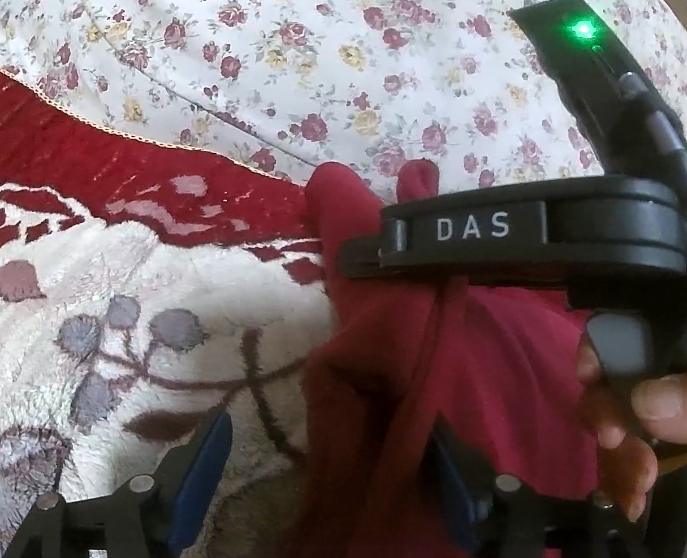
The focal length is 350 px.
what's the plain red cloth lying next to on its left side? it's next to a plush blanket with a plant pattern.
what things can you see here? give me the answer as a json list ["red cloth", "plush patterned blanket", "white floral fabric", "black handheld device with a green light", "hand", "gripper jaws"]
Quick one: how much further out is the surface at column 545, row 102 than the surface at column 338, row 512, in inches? 8.1 inches
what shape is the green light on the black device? it looks like a small round dot.
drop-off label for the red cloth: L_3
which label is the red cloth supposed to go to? it's supposed to go to L_3.
